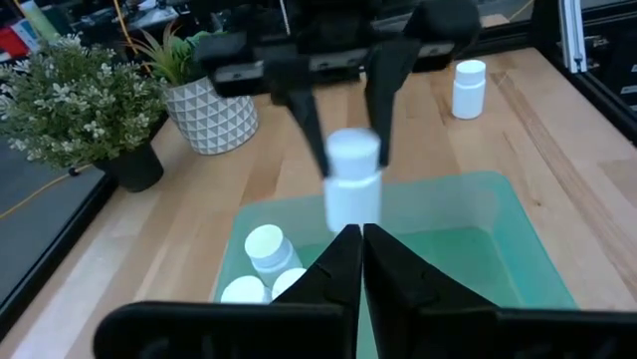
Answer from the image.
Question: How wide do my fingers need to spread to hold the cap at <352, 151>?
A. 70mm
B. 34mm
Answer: B

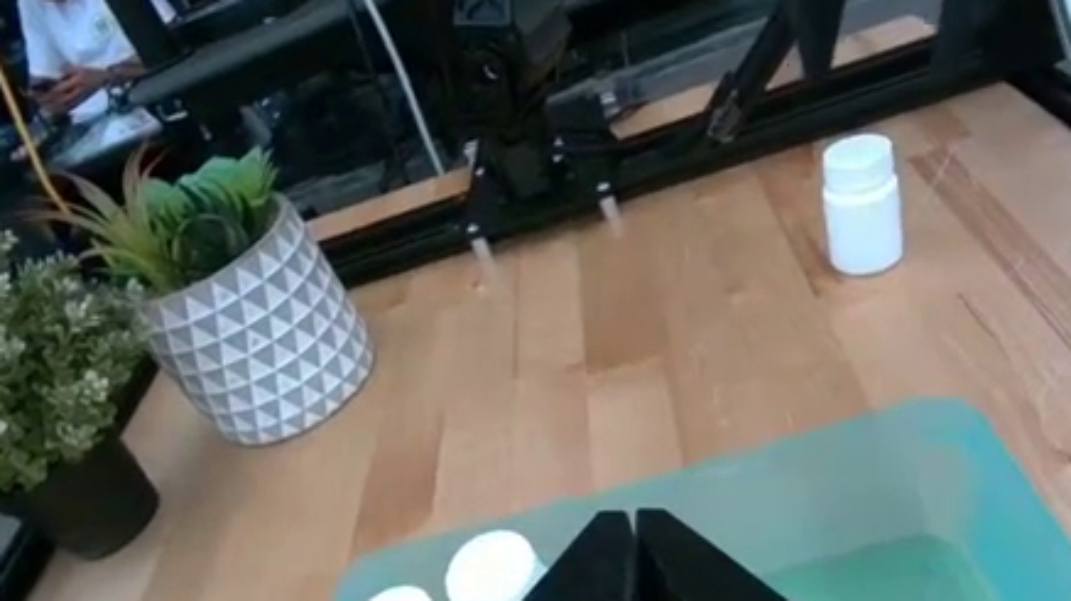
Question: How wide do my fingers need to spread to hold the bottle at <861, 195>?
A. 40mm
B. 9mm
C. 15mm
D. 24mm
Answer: A

